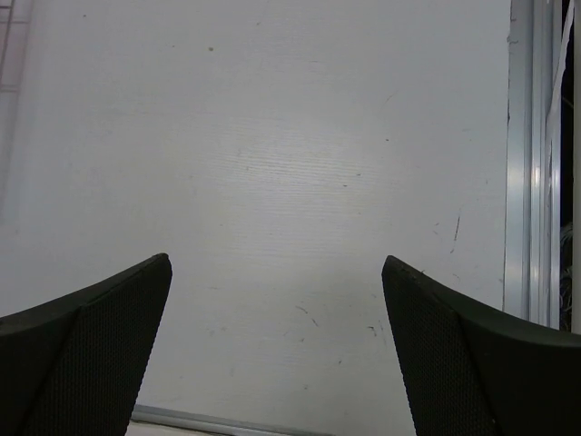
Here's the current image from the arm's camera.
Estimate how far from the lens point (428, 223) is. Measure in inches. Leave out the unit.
16.9
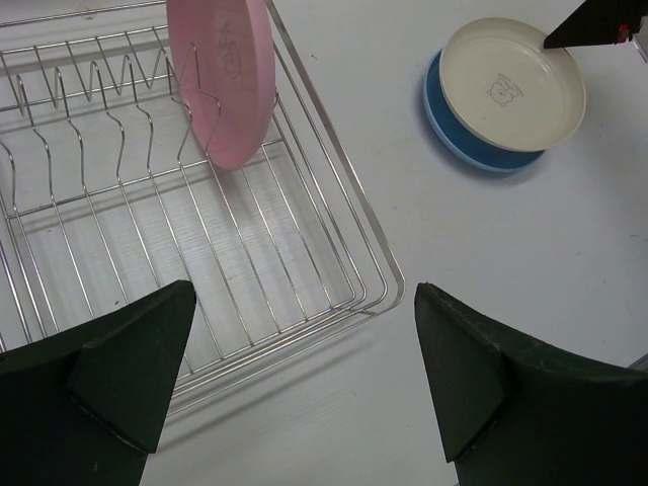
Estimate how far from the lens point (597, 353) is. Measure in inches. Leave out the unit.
19.9
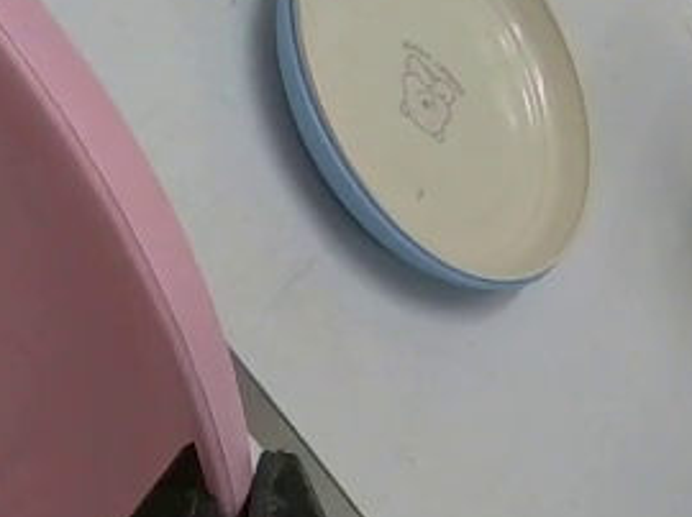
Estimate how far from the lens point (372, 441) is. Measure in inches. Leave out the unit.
16.2
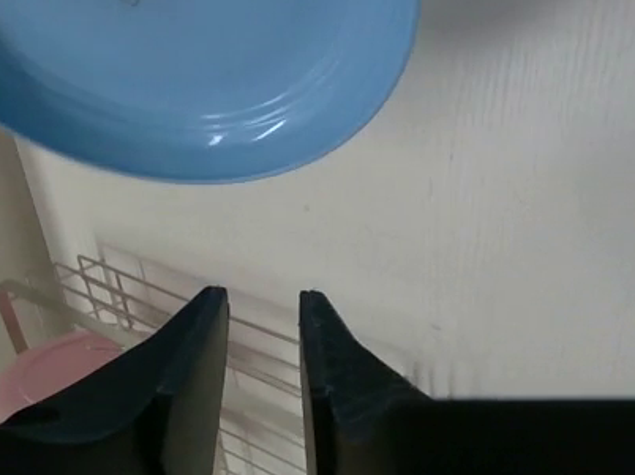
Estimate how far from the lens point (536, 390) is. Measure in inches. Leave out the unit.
15.7
